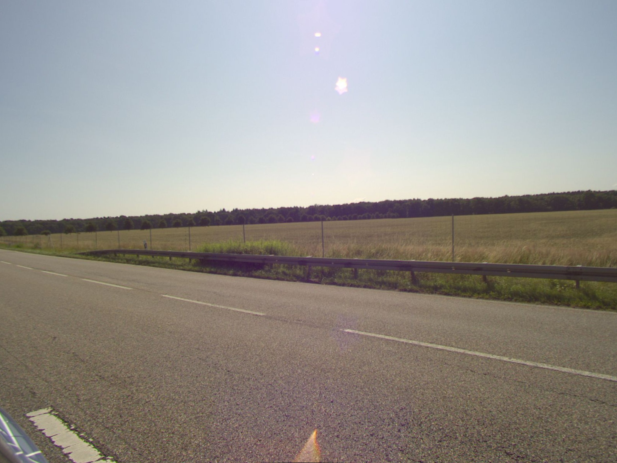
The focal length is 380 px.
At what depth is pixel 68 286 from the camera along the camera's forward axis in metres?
12.4

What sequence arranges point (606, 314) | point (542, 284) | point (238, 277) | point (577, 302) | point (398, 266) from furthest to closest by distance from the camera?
point (238, 277) → point (398, 266) → point (542, 284) → point (577, 302) → point (606, 314)

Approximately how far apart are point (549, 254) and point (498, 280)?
265 inches

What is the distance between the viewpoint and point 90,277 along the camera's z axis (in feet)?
50.0

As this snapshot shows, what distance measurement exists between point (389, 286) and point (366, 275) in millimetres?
1537

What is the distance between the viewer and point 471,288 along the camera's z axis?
966 centimetres

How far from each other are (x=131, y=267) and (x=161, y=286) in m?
9.67

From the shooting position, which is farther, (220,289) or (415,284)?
(220,289)

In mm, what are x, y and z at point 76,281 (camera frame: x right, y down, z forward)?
(-8555, 1771, 14135)

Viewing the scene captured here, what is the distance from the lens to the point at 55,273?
17667 millimetres

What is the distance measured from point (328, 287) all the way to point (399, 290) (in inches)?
89.7

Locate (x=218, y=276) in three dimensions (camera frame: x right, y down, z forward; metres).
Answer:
(-3.64, 1.77, 15.50)

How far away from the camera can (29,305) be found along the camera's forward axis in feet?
29.5

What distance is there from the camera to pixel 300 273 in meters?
13.6

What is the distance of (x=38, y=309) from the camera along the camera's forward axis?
8.51m

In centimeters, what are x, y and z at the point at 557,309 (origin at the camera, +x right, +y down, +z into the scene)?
(500, 153, 776)

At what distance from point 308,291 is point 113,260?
17.8m

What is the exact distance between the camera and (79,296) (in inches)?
407

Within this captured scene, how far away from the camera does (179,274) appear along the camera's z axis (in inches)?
661

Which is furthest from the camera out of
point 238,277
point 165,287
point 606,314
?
point 238,277

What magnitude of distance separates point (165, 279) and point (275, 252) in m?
4.46

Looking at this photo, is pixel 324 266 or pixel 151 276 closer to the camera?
pixel 324 266

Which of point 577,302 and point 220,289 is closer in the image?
point 577,302
